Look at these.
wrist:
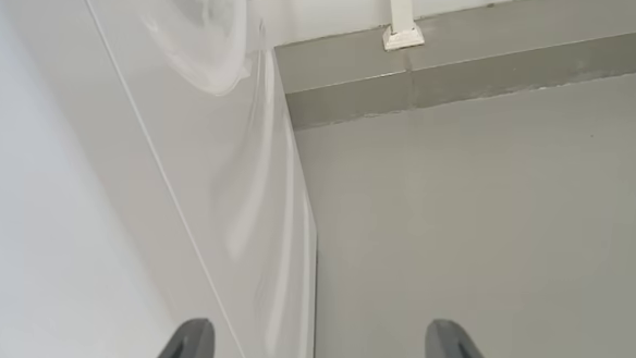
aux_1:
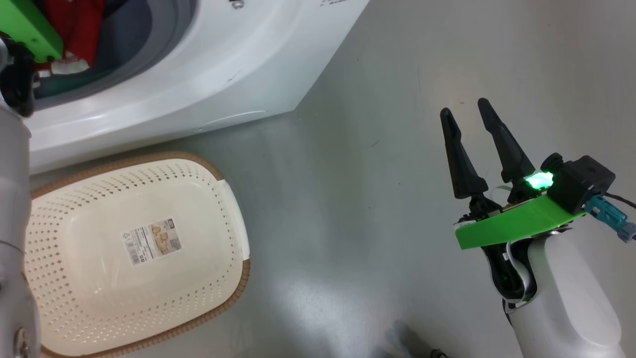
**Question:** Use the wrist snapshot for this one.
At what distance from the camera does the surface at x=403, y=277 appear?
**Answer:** 621 millimetres

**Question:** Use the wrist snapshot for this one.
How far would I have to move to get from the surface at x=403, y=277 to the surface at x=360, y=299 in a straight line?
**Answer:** 59 millimetres

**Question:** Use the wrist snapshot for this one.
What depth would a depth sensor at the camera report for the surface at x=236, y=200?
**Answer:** 331 millimetres

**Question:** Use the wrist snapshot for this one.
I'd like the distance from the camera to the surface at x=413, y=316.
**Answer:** 568 millimetres

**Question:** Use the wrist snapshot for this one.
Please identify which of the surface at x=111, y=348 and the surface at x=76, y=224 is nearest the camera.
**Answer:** The surface at x=76, y=224

